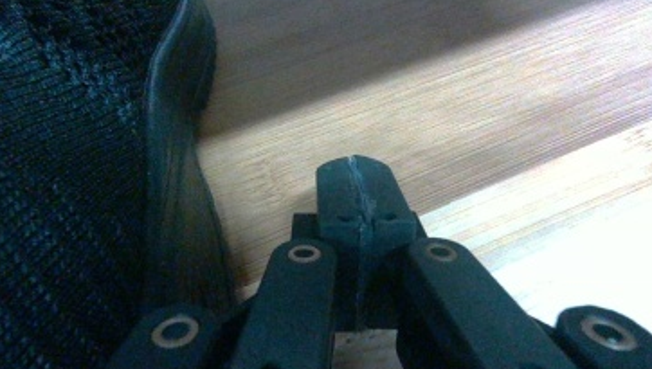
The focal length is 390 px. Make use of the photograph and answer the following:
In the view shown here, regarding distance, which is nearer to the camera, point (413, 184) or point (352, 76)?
point (413, 184)

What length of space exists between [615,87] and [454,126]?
2.32 inches

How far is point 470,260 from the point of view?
0.232 ft

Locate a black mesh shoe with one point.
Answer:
(40, 171)

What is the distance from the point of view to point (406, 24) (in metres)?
0.165

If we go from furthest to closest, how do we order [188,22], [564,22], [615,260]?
1. [564,22]
2. [188,22]
3. [615,260]

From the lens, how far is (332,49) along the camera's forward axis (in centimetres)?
15.9

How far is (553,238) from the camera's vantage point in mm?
110

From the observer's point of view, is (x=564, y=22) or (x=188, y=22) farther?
(x=564, y=22)

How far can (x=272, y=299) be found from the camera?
60 millimetres

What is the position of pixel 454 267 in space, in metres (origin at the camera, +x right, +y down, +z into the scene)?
(0.022, 0.014, 0.068)

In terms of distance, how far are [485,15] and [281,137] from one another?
0.103 m

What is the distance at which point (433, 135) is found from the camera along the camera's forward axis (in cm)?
13.1

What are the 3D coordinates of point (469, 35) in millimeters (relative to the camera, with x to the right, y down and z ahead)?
(58, -60, 158)

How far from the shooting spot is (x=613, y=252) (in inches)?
4.29

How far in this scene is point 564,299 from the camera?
100 mm

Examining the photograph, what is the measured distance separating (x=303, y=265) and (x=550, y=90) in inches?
4.66

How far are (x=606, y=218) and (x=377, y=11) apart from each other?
0.388 ft
